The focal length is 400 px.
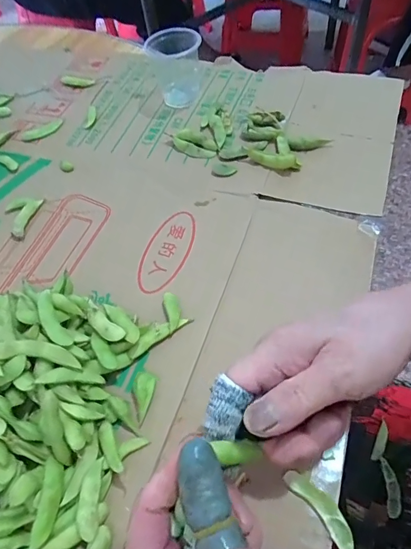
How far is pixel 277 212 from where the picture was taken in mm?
389

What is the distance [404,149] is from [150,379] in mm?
1438

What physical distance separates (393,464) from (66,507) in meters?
0.335

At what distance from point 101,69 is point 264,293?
1.337 feet

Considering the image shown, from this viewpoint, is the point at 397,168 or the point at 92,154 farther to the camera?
the point at 397,168

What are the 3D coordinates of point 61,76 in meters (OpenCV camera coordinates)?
(-0.199, -0.273, 0.554)

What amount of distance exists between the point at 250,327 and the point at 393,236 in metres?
1.065

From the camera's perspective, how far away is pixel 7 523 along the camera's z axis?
0.246 m

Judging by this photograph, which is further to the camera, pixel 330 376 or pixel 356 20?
pixel 356 20

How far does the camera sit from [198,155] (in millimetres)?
439

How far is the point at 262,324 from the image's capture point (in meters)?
0.328

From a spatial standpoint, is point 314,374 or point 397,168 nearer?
point 314,374

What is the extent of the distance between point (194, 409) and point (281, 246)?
0.160m

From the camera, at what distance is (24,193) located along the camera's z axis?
17.06 inches

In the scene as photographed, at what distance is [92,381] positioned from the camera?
0.288 metres

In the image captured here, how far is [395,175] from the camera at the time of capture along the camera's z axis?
4.436ft

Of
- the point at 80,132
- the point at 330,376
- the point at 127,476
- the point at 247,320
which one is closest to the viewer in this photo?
the point at 330,376

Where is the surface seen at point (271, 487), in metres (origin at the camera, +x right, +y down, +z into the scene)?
(0.043, 0.137, 0.258)

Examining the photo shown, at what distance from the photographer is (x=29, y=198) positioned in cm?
42.7

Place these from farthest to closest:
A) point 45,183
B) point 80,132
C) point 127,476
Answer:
point 80,132, point 45,183, point 127,476

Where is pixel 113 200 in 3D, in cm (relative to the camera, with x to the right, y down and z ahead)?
(-9.6, -7.8, 42.1)

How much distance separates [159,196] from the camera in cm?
41.5

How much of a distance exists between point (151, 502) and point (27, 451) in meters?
0.104
